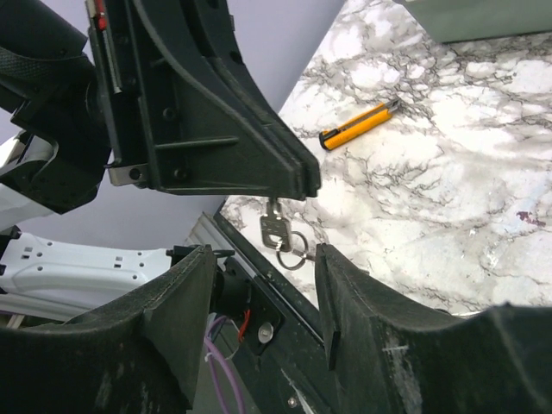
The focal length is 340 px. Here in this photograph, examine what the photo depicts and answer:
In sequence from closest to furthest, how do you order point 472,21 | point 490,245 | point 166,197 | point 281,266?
point 490,245
point 472,21
point 281,266
point 166,197

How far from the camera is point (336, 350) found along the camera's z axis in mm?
99

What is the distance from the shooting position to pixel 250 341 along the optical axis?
50.8 centimetres

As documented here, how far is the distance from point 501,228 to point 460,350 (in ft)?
1.160

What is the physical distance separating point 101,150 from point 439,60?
44.7cm

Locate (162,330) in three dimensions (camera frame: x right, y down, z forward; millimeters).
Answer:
(-28, 30, 82)

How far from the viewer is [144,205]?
2.343ft

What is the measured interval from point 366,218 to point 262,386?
269 millimetres

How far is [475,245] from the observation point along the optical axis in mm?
339

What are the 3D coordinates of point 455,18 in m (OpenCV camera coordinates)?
(0.216, -0.233, 0.407)

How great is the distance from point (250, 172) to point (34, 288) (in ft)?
1.365

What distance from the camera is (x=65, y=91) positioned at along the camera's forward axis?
0.710ft

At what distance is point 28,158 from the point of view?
0.254 m

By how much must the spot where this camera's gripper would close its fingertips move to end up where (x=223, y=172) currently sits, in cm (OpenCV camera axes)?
(-2.0, -3.6, 0.7)

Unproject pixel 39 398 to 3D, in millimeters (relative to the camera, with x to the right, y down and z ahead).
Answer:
(-33, 26, 46)

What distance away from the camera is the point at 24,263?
1.305ft

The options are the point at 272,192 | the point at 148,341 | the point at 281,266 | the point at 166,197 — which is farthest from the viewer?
the point at 166,197

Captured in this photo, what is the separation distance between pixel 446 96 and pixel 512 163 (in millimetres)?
137

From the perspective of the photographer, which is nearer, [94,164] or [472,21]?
[94,164]

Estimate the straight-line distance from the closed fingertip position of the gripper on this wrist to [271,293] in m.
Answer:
0.390

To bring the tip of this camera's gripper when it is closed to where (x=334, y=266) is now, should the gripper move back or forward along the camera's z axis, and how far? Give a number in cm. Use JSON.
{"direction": "back", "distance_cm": 3.5}

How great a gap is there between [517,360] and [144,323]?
66 mm

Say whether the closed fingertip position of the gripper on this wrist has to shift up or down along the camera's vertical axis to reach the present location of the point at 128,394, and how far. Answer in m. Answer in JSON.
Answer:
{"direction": "down", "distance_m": 0.017}

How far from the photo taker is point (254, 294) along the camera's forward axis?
0.539 metres

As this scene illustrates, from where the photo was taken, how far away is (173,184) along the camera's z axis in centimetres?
17.2

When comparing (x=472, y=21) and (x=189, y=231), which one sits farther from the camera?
(x=189, y=231)

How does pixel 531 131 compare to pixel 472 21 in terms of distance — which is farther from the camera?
pixel 472 21
